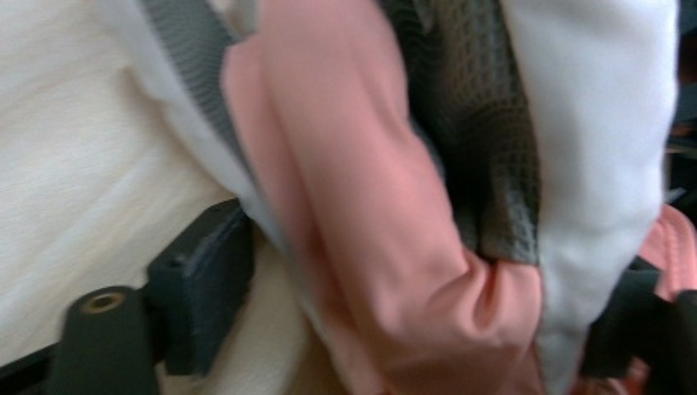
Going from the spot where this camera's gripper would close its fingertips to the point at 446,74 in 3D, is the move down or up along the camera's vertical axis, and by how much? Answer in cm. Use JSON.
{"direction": "up", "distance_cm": 3.0}

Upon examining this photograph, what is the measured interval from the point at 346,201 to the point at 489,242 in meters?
0.029

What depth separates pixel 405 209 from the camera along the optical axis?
0.210ft

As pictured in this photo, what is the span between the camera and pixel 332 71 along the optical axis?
0.062 m

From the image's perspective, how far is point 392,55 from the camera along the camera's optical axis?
0.064 metres

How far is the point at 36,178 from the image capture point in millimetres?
88

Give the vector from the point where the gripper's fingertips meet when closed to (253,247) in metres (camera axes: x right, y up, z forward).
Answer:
(-0.034, -0.006, -0.020)

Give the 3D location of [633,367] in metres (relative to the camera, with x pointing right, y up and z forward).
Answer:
(0.057, -0.034, 0.071)

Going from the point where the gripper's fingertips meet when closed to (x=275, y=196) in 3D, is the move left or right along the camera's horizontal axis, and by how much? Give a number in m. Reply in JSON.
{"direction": "left", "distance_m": 0.024}

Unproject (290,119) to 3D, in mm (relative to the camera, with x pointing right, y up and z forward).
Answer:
(-11, 14, 65)

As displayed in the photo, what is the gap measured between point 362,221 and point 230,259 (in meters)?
0.032

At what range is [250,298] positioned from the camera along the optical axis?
102 millimetres

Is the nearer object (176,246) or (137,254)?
(176,246)

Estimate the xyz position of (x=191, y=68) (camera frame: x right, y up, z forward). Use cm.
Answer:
(-3.4, 2.8, 7.8)

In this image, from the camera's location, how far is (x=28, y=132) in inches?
3.53

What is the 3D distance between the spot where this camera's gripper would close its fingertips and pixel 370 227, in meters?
0.049

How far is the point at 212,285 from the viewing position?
70 mm

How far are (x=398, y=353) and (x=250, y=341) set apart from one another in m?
0.048

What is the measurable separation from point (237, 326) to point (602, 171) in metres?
0.092

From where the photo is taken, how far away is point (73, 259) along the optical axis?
0.285ft

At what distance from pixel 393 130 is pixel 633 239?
0.150 ft

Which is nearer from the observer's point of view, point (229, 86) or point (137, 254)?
point (229, 86)

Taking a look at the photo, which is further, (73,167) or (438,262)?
(73,167)

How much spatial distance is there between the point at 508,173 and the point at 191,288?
0.197 ft

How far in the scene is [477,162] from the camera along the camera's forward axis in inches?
2.71
